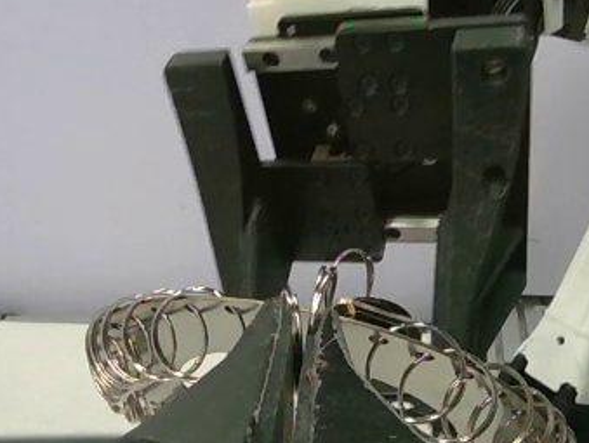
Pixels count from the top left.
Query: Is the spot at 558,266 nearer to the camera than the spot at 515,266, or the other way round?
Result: spot at 515,266
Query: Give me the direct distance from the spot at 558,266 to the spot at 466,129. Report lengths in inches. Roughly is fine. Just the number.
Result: 27
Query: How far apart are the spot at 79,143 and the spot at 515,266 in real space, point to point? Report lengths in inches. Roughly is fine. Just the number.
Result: 29
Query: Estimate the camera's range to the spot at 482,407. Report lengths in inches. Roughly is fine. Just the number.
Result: 6
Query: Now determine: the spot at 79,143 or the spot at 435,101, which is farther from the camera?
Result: spot at 79,143
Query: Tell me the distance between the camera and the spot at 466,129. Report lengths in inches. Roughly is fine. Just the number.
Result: 8
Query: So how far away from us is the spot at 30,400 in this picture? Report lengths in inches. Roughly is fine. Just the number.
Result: 32
